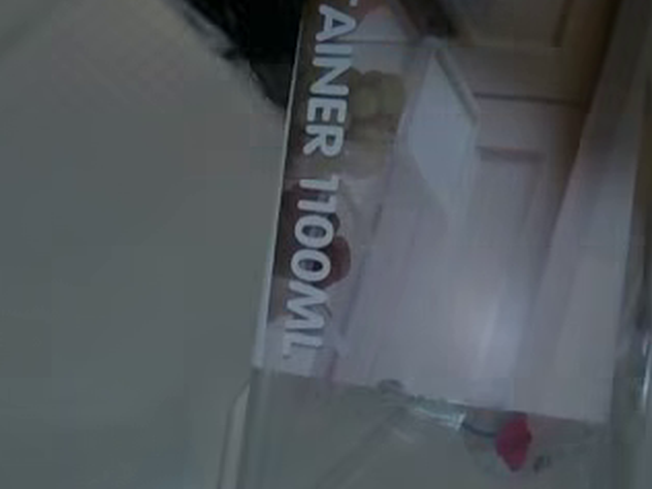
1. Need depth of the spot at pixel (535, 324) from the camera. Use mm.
89 millimetres
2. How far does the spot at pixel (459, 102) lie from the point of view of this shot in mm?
87 millimetres
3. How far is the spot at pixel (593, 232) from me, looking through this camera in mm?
84 millimetres
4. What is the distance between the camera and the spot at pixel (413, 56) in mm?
88 millimetres
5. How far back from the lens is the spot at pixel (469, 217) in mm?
89 millimetres
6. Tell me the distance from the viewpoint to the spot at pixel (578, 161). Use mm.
84 millimetres
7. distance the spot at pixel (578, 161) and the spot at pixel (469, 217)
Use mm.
13 millimetres
